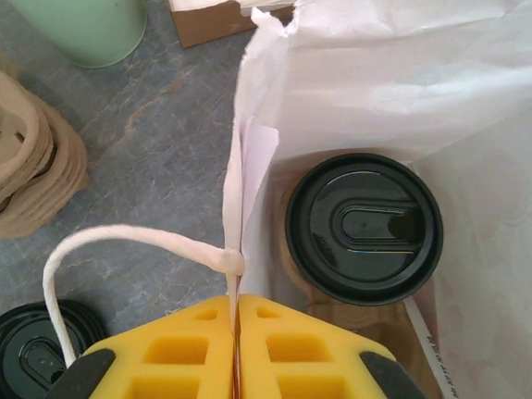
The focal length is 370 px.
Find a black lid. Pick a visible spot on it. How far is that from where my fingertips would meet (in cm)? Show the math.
Where the fingertips would meet: pixel (236, 312), depth ≈ 9.4 cm
Black lid: pixel (364, 231), depth ≈ 20.2 cm
Ahead = object depth - fingertip depth = 20.2 - 9.4 = 10.8 cm
Right of the fingertips ≈ 7.2 cm
Down from the fingertips ≈ -0.5 cm
Distance = √(ahead² + right² + down²) = √(10.8² + 7.2² + (-0.5)²) = 13.0 cm
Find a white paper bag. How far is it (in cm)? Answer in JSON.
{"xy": [409, 70], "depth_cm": 13.1}
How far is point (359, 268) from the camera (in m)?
0.198
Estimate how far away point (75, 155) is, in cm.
28.7
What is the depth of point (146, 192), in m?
0.349
